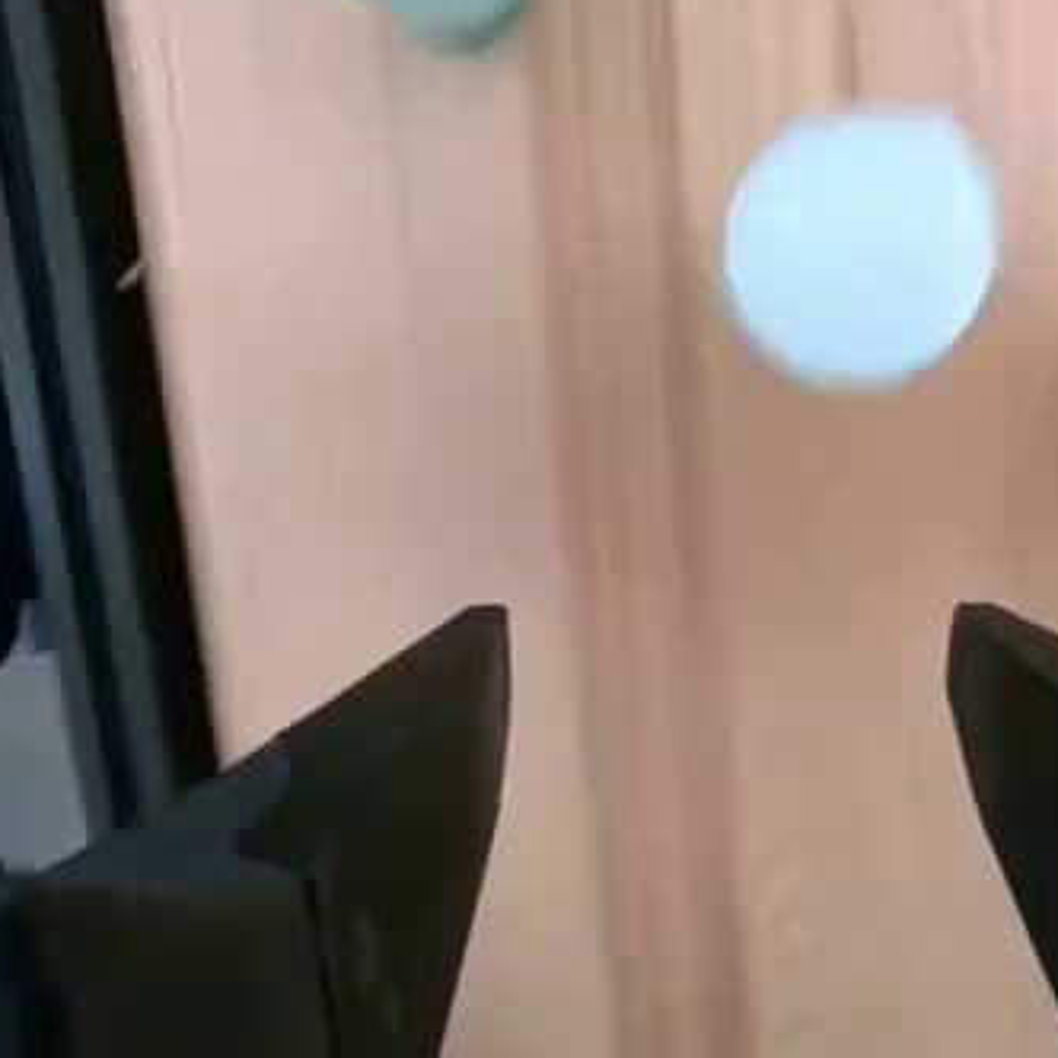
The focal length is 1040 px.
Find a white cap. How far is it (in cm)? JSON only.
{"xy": [862, 224], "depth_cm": 9.6}
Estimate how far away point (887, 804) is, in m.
0.17
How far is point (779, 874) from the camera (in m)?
0.18
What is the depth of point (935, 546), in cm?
16.4
